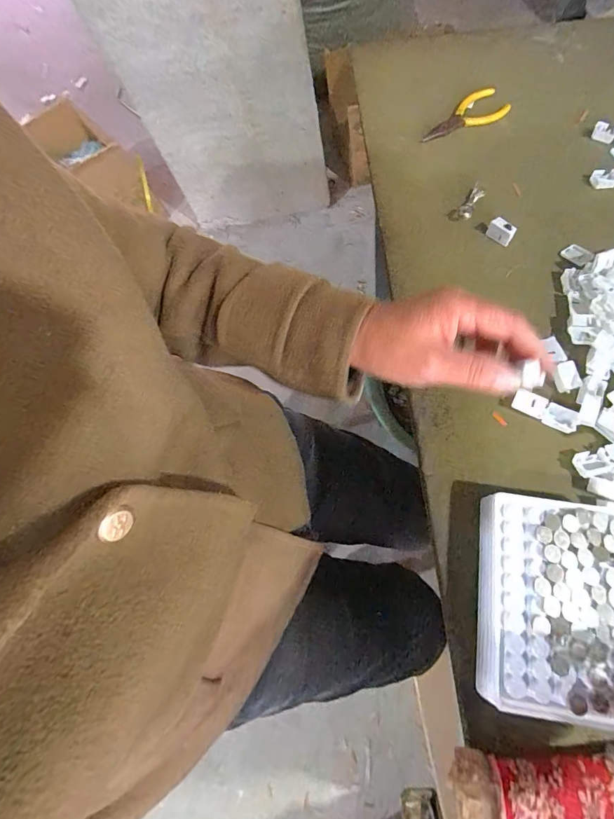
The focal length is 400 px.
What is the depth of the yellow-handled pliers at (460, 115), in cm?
50.0
